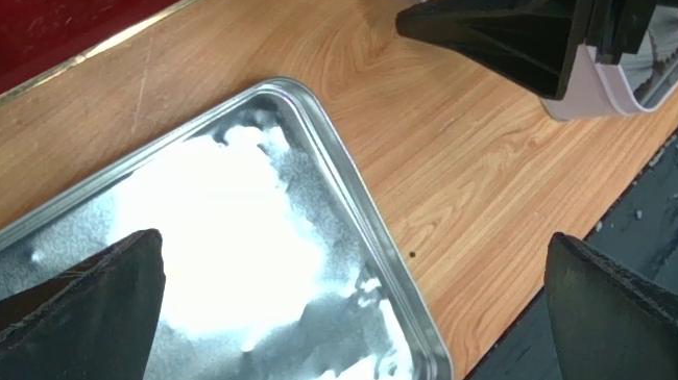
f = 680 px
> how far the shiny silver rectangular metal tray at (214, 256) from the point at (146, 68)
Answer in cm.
8.0cm.
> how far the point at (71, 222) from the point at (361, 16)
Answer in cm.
16.2cm.
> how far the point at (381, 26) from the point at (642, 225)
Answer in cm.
24.0cm.
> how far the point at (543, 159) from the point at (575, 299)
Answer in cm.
28.1cm.
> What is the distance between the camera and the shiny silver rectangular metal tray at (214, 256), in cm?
28.1cm.
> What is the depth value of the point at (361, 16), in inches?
12.7in.
